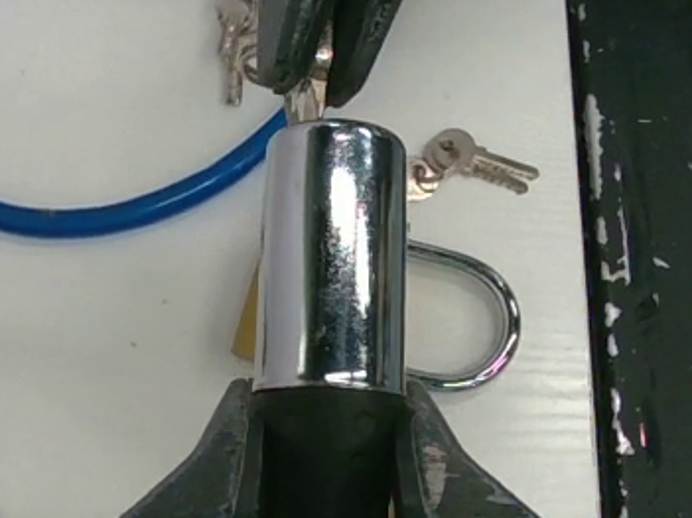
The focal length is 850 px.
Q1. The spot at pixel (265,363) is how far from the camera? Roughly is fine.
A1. about 5 in

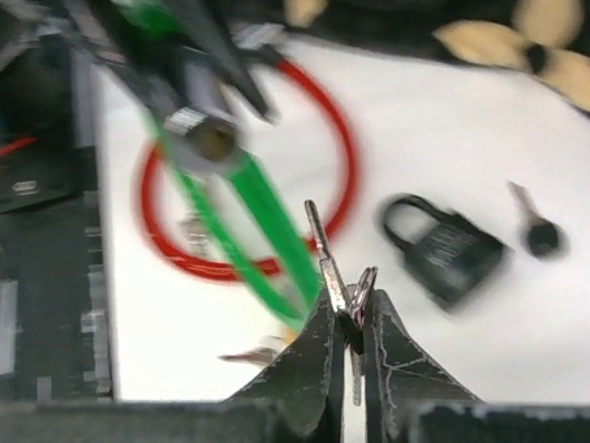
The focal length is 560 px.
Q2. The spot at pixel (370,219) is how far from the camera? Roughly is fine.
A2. about 16 in

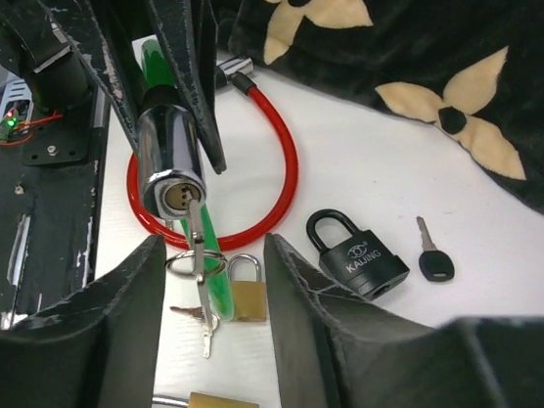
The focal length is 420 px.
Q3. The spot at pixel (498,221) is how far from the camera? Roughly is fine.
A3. about 16 in

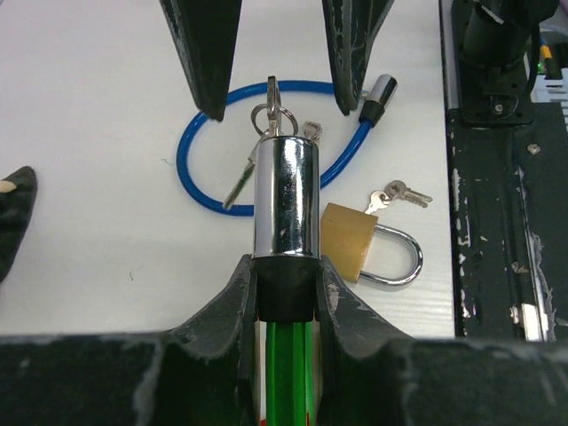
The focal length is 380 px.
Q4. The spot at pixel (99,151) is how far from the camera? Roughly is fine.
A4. about 19 in

